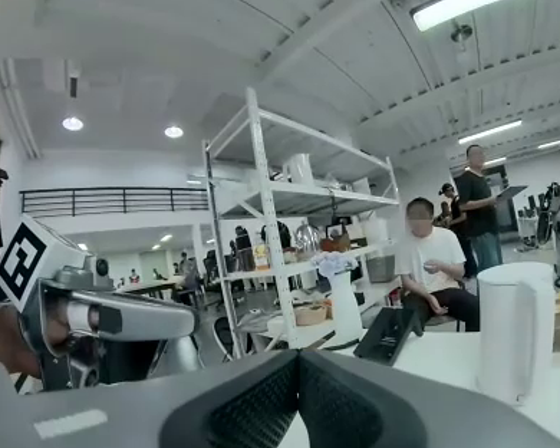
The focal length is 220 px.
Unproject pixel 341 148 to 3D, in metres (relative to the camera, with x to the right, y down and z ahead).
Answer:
(0.494, -0.631, 1.720)

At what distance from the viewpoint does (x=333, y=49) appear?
5.856ft

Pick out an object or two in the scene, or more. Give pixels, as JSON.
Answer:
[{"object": "kettle", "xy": [516, 329]}]

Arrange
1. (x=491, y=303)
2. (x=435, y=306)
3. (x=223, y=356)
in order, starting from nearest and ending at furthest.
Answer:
1. (x=491, y=303)
2. (x=435, y=306)
3. (x=223, y=356)

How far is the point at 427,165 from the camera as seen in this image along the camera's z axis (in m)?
4.775

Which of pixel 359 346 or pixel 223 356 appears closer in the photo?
pixel 359 346

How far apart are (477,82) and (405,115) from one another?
3.705 ft

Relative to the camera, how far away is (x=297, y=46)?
156.0 cm

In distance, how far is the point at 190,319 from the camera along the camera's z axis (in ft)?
0.543

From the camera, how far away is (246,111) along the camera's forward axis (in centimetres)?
116.0

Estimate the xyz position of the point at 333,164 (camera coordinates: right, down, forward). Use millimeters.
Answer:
(517, -589, 2059)

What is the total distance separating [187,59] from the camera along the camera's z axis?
5.382ft

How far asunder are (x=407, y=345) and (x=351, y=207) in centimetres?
166.0

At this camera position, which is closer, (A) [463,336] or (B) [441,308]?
(A) [463,336]

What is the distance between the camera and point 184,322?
0.162m

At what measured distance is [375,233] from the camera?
1.783 metres

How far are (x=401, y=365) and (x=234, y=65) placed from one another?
7.972 feet

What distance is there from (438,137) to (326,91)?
10.123ft
